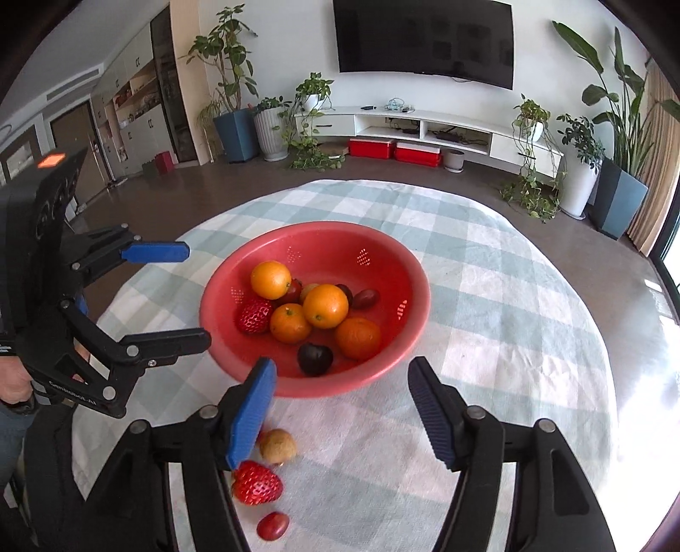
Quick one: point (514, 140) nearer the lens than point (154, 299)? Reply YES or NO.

NO

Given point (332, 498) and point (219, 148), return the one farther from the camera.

point (219, 148)

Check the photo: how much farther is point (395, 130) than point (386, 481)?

157.2 centimeters

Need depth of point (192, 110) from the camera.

199.1 centimeters

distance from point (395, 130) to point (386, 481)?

215.9 centimeters

